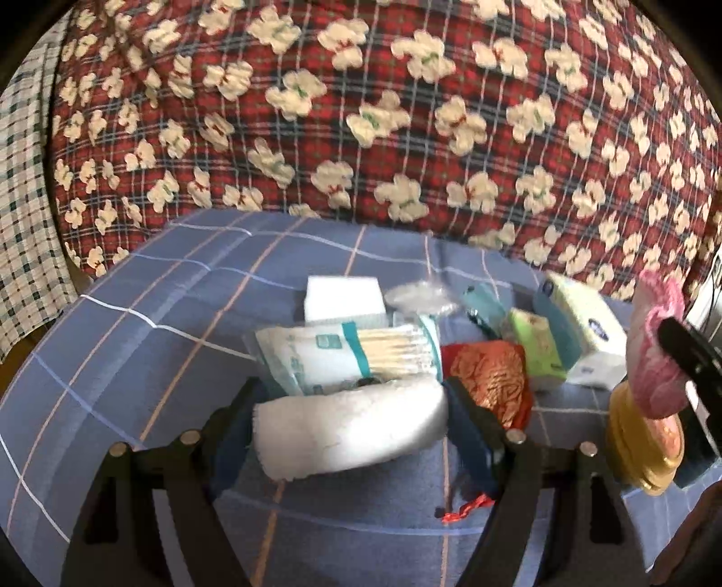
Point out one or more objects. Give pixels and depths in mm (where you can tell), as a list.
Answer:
- rolled white towel [348, 427]: 93 mm
- white sponge block [343, 296]: 202 mm
- clear bag [418, 296]
- blue checked table [136, 361]: 156 mm
- cotton swab pack [357, 357]: 150 mm

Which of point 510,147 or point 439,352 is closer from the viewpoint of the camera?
point 439,352

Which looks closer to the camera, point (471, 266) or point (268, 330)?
point (268, 330)

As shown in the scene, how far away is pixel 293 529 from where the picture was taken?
0.335ft

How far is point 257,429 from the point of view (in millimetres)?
91

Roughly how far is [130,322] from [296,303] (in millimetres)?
154

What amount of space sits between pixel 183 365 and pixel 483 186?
0.393 m

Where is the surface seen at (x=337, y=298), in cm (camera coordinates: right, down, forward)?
(-1.1, -0.7, 20.0)

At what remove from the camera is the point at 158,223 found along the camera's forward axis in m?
0.425

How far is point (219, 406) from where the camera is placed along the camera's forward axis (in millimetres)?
150

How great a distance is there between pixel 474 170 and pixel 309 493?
0.383m

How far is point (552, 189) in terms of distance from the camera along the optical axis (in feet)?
0.983

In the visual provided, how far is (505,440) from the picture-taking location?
0.071 metres

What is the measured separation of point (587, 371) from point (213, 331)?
333mm

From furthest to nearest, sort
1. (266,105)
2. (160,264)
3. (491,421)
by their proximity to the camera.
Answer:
(266,105), (160,264), (491,421)

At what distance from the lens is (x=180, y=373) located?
0.160 m

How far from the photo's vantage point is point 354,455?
0.092 m

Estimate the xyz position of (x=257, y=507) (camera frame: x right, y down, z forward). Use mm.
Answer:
(-49, 101, 108)
